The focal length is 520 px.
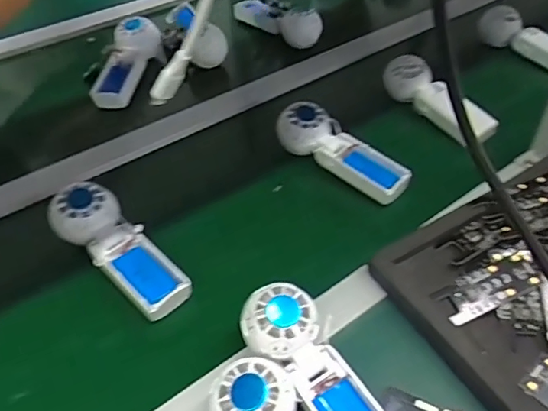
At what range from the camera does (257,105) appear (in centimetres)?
76.3

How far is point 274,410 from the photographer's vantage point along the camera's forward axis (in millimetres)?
377

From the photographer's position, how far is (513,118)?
2.456 feet

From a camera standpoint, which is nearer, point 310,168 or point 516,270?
point 516,270

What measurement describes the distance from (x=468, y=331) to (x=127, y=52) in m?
0.599

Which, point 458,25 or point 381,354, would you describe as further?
point 458,25

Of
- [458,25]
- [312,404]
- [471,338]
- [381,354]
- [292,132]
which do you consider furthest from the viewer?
[458,25]

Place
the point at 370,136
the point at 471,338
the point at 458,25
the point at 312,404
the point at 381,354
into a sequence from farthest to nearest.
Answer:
the point at 458,25, the point at 370,136, the point at 381,354, the point at 471,338, the point at 312,404

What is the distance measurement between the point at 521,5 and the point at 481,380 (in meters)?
0.817

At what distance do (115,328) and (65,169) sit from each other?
27.7 cm

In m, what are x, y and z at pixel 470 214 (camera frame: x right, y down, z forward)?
(0.209, 0.009, 0.544)

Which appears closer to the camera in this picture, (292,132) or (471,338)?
(471,338)

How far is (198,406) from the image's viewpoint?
1.331 ft

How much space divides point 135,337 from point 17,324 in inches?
4.50

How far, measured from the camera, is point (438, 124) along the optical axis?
687mm

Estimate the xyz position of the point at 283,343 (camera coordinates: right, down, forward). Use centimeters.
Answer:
(0.8, 11.2, 42.2)

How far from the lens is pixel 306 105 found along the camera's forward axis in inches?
25.00

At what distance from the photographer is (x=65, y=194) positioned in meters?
0.537

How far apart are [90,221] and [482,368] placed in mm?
388

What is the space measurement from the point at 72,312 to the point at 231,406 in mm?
210

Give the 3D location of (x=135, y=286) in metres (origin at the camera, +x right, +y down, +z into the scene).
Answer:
(-0.129, 0.075, 0.494)

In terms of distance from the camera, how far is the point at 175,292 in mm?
494

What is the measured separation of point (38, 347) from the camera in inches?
18.91
